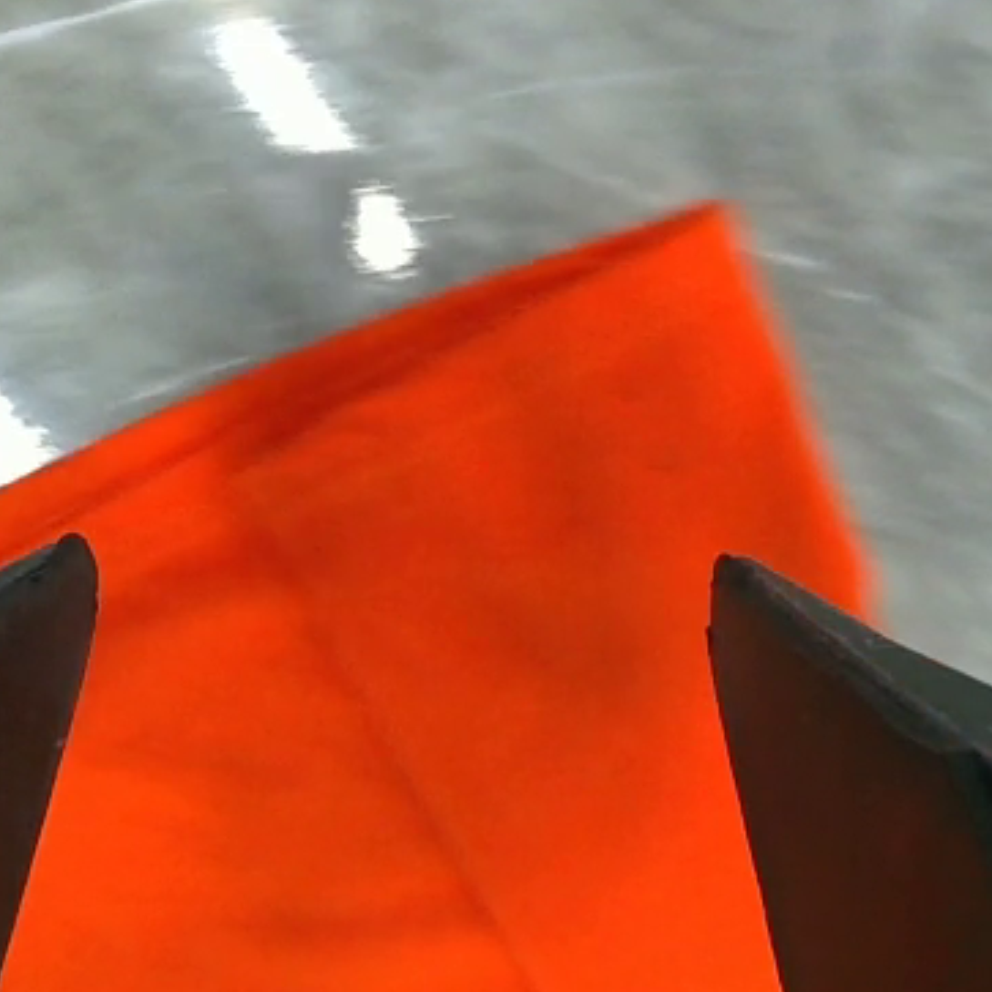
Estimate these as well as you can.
Q: Give the along-axis distance from the fingertip plane to the orange fabric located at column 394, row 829.
A: 1.2 cm
Q: How far across, left or right, is the orange fabric from the jaws?
A: 0.6 cm left
